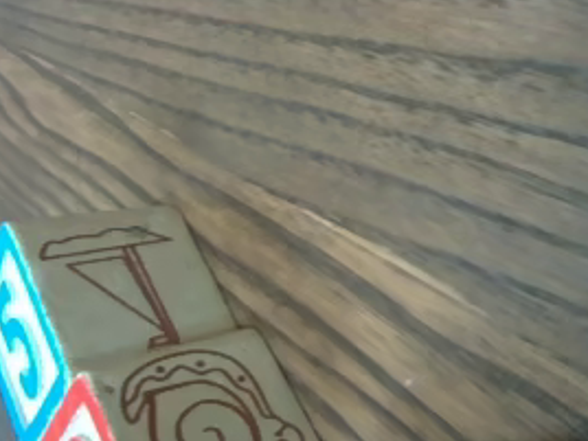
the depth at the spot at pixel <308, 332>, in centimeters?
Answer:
10.8 centimeters.
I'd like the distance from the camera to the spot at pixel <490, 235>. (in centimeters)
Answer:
8.2 centimeters.
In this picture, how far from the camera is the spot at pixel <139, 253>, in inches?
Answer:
4.8 inches.
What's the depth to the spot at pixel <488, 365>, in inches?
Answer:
3.3 inches.
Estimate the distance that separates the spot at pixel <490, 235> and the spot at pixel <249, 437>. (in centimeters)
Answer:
4.8 centimeters.
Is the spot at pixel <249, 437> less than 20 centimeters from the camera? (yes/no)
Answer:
Yes.
